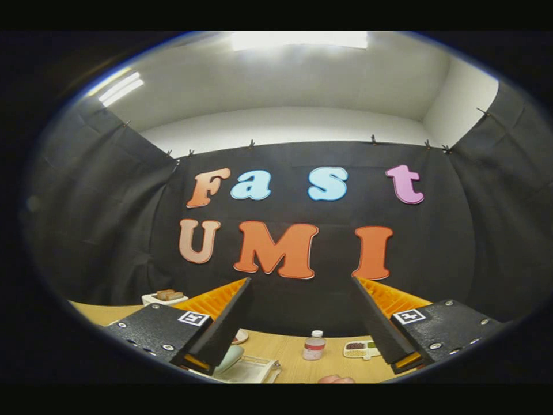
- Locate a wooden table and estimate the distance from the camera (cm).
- column 286, row 348, 43 cm
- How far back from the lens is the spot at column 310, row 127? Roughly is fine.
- Approximately 140 cm.
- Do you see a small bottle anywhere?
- Yes.
